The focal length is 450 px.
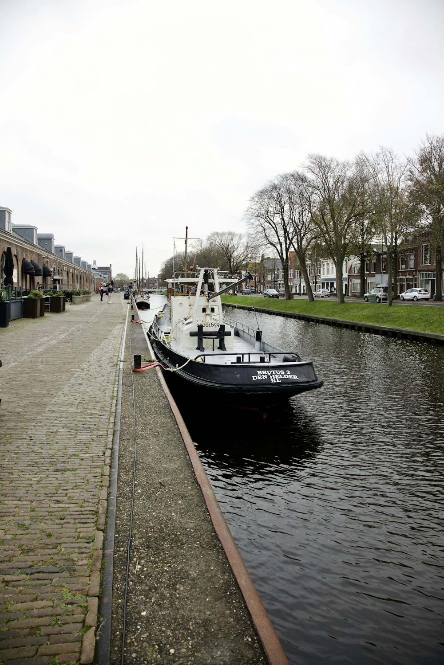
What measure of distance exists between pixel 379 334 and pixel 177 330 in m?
18.5

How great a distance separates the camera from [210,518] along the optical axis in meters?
5.52

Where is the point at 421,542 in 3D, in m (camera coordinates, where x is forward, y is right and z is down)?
(6.52, 2.92, 3.08)

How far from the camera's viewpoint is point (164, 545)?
4.95 m

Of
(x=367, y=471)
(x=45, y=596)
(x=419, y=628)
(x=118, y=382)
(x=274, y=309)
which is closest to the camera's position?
(x=45, y=596)

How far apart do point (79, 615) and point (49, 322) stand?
26314 millimetres

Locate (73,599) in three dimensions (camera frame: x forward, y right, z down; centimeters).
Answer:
(391, -130, 235)

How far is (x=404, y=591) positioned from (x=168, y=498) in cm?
319

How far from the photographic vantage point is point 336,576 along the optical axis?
577 cm

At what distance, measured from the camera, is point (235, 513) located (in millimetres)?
7266

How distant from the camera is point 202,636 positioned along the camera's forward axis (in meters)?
3.71

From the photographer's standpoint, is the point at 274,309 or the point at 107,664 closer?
the point at 107,664

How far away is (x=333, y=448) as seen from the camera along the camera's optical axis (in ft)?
33.7

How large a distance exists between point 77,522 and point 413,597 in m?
4.15

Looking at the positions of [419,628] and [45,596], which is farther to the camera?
[419,628]

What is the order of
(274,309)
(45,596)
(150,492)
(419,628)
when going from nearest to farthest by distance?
(45,596), (419,628), (150,492), (274,309)

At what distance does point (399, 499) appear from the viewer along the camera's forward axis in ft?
25.6

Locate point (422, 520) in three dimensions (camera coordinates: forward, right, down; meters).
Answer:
(7.12, 3.20, 3.00)

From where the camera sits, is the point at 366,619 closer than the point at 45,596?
No

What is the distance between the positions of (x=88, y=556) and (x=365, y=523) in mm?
4447

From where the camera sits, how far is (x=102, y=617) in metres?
3.75

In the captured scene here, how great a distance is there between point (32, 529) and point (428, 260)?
58.6 m

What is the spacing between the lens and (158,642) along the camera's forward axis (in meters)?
3.63
